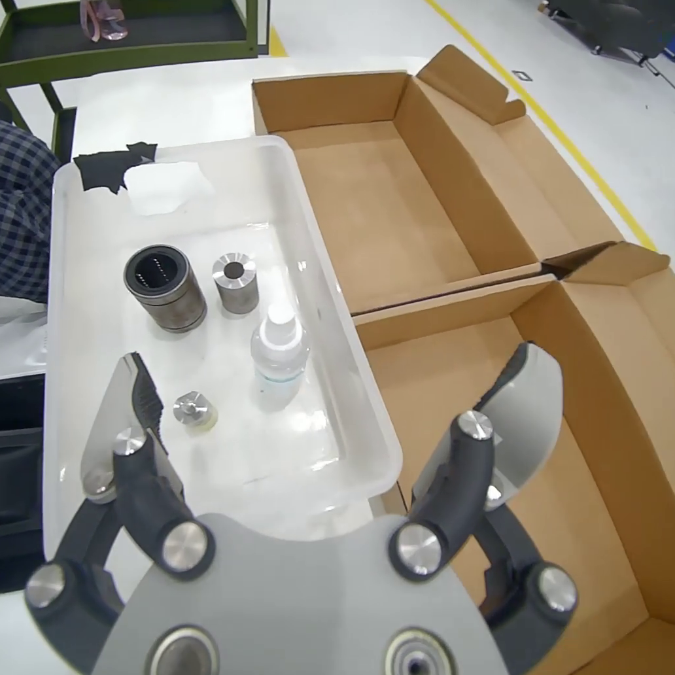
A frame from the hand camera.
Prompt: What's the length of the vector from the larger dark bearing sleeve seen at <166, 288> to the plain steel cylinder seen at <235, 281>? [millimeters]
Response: ~56 mm

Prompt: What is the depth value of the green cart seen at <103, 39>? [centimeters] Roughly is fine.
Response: ~78 cm

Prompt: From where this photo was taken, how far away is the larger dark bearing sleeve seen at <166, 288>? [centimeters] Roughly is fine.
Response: ~24 cm

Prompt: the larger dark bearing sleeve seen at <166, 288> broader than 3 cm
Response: yes

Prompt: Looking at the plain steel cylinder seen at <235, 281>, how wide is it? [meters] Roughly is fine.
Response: ~0.03 m

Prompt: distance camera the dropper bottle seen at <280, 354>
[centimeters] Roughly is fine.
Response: ~19 cm

